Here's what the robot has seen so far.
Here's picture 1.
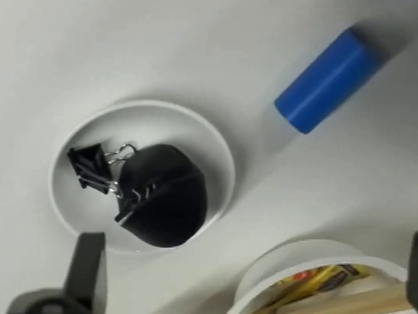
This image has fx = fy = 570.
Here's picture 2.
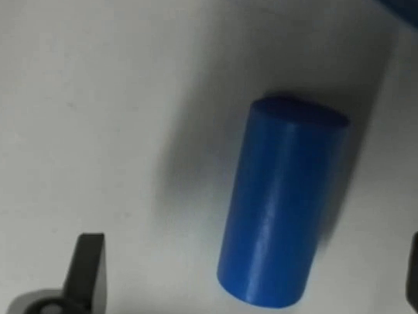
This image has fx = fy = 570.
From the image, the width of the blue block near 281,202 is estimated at 2.9 cm.
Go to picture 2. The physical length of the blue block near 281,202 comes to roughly 6.4 cm.
